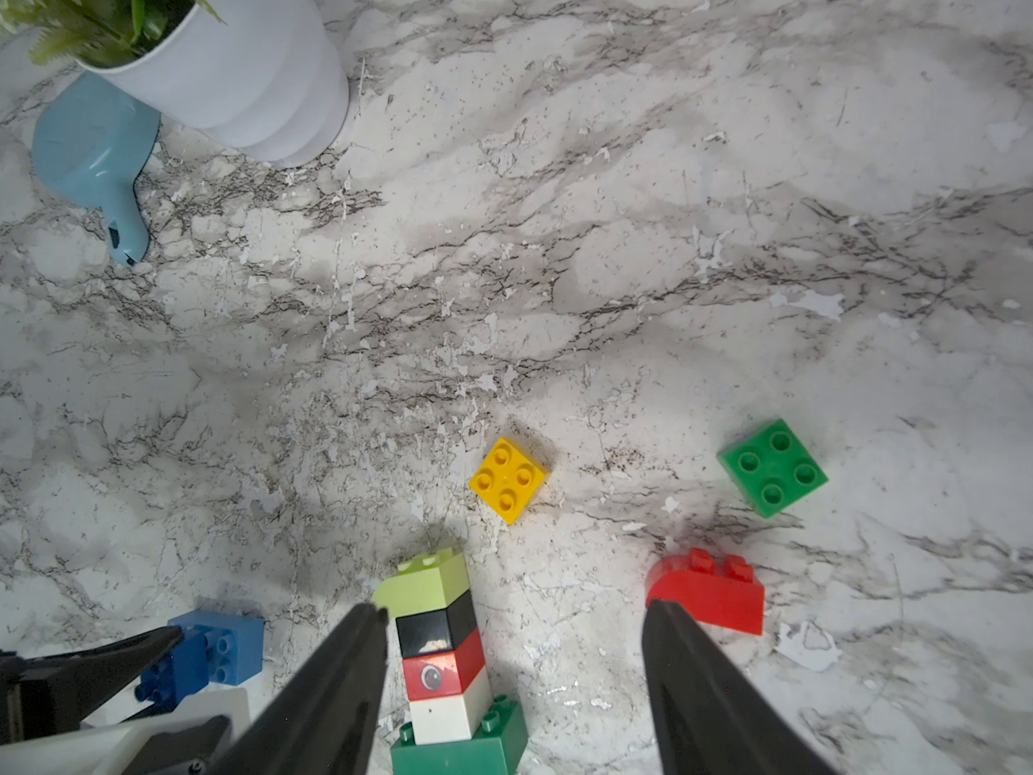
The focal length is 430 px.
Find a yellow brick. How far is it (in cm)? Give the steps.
Location: (508, 478)
Edge pixels: (489, 505), (526, 454)
Size in pixels = √((526 - 489)² + (505 - 454)²) = 63 px
Actual size ≈ 3.3 cm
Depth = focal length × actual size / size in pixels = 430 × 3.3 / 63 = 22.5 cm
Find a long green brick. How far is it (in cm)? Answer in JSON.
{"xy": [463, 749], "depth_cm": 21.2}
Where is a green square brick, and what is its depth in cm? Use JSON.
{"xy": [773, 468], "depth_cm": 20.0}
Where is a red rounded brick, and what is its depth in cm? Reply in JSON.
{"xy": [709, 593], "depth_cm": 19.2}
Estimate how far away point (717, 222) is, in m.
0.241
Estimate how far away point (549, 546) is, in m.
0.244
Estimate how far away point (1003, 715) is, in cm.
18.2
